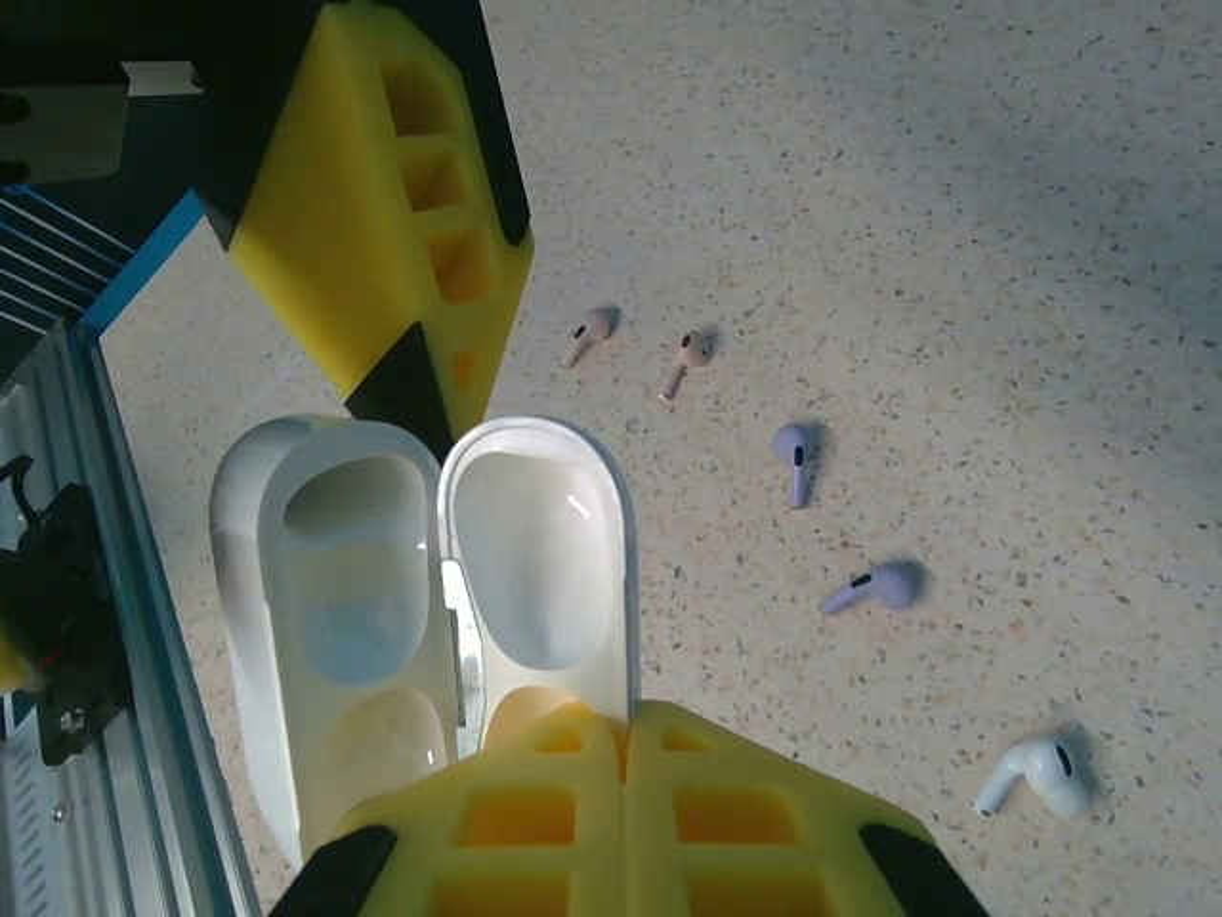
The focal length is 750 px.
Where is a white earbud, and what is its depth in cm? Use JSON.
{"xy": [1041, 759], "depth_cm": 21.5}
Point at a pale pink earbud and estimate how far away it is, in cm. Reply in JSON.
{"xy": [694, 352], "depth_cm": 32.3}
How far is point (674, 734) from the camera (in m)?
0.082
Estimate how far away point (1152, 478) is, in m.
0.238
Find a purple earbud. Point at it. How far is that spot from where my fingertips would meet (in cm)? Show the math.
Where the fingertips would meet: at (624, 744), depth: about 9.3 cm
Purple earbud: at (791, 444), depth: about 28.6 cm
Forward = object depth - fingertip depth = 28.6 - 9.3 = 19.3 cm
Right of the fingertips: about 6.6 cm
Down from the fingertips: about -4.3 cm
Straight-line distance = sqrt(forward^2 + right^2 + down^2) = sqrt(19.3^2 + 6.6^2 + (-4.3)^2) = 20.8 cm
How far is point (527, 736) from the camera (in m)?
0.081
